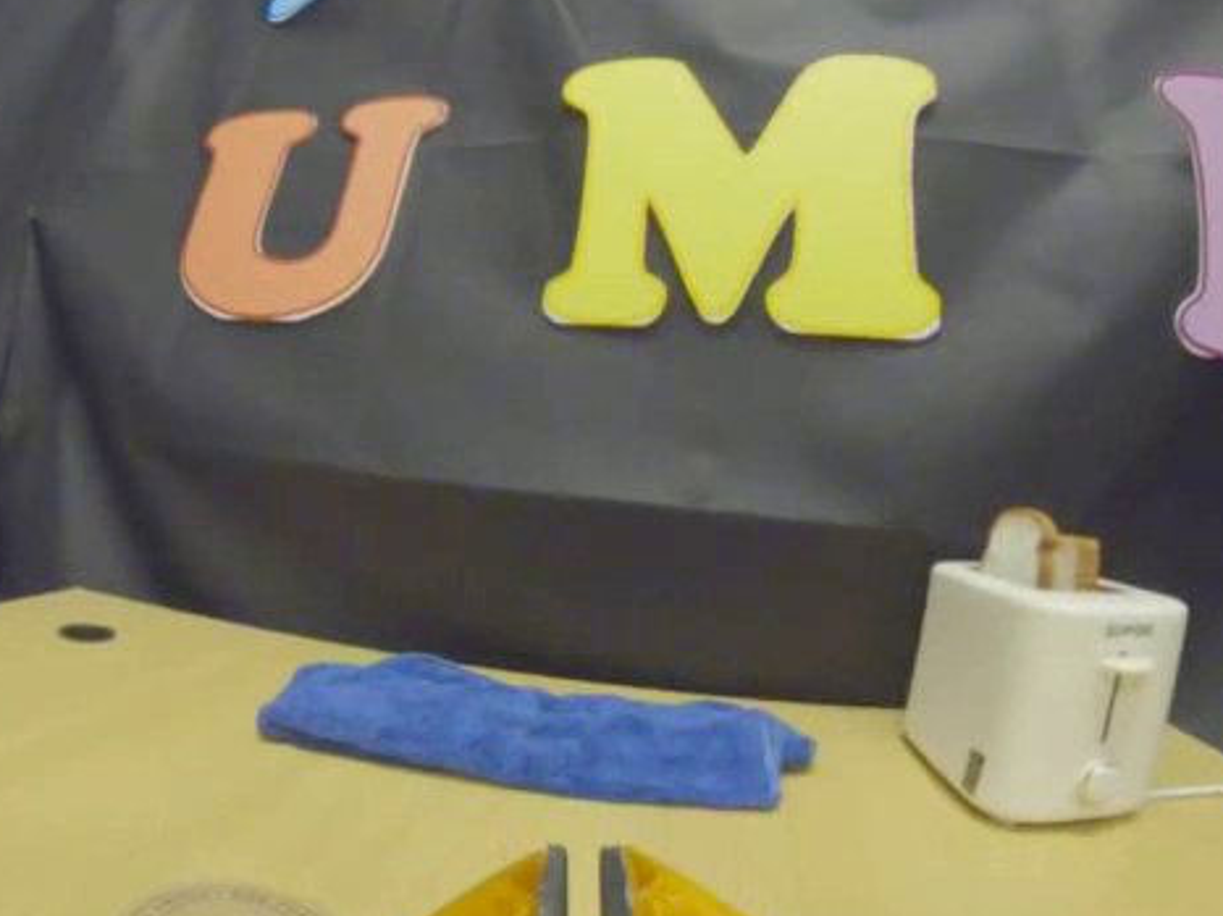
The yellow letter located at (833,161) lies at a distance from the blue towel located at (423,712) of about 24.4 inches.
